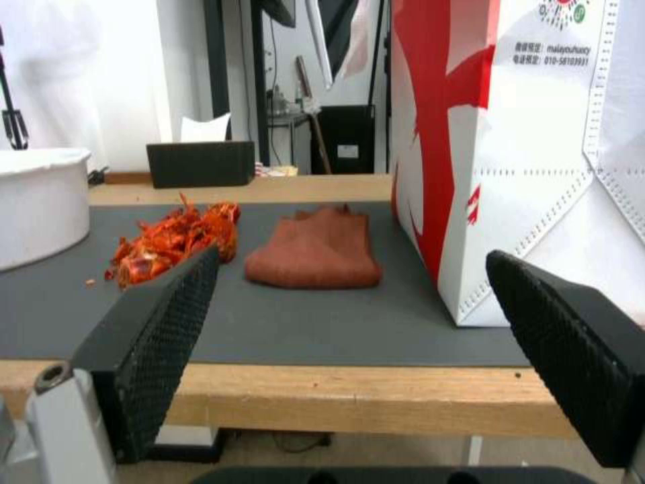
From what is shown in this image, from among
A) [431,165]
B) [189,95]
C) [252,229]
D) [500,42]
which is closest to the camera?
[500,42]

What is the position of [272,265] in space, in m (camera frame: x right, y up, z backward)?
(-0.053, -0.017, -0.338)

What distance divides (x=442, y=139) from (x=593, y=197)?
0.376 ft

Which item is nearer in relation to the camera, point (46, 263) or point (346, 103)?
point (46, 263)

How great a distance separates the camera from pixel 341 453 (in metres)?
1.122

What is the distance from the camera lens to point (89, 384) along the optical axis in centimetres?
6.9

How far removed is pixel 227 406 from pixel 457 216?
0.671 feet

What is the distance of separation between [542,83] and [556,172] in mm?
50

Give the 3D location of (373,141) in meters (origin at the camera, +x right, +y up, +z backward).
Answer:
(0.418, 0.643, -2.758)

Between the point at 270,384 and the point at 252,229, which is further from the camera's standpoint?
the point at 252,229

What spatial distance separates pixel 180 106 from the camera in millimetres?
896

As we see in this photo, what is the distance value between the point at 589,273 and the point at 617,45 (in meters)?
0.124

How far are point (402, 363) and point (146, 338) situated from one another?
0.193 metres

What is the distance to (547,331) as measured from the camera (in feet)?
0.304

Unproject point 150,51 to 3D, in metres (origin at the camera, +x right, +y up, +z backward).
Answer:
(-0.437, 0.363, -0.818)

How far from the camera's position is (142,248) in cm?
36.5

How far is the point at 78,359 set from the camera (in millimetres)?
73

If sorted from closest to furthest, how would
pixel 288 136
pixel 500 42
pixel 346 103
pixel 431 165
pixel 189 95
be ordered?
pixel 500 42 < pixel 431 165 < pixel 189 95 < pixel 288 136 < pixel 346 103

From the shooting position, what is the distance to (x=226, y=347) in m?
0.257

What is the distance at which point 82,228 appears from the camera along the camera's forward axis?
473 millimetres

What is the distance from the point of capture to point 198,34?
0.978 meters

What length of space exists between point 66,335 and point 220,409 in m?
0.158

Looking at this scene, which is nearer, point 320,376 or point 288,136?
point 320,376
